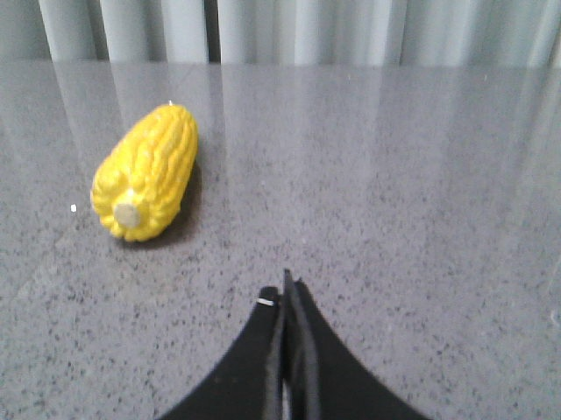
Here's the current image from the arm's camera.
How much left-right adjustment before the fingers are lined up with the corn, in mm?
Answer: It comes to 79 mm left.
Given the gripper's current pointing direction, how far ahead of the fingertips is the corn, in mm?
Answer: 128 mm ahead.
